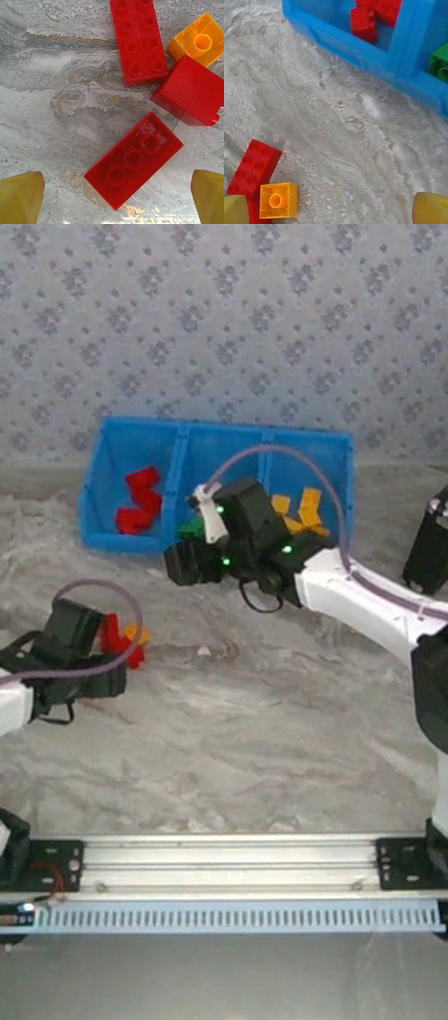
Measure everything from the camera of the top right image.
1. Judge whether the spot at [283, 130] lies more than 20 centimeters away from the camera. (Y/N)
Y
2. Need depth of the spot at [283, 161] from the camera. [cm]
28.7 centimeters
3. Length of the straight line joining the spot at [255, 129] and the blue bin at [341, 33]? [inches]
6.0 inches
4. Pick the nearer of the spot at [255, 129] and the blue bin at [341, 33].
the blue bin at [341, 33]
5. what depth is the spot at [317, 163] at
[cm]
27.5 centimeters
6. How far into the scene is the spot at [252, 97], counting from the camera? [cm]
33.2 centimeters
